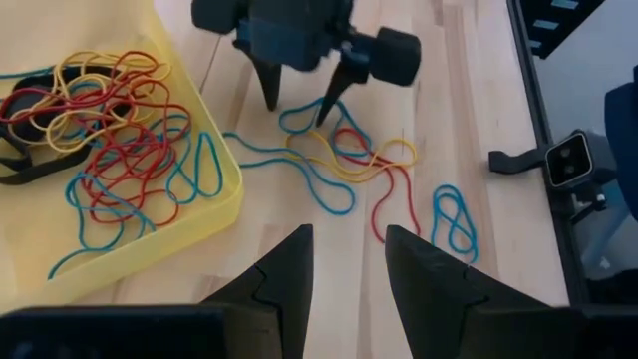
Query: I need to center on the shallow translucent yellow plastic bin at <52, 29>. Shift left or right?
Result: Left
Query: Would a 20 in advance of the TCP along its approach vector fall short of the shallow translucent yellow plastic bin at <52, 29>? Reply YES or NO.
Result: NO
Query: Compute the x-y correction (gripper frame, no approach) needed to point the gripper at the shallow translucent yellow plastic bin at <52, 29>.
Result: Left by 11.6 in, then up by 3.6 in
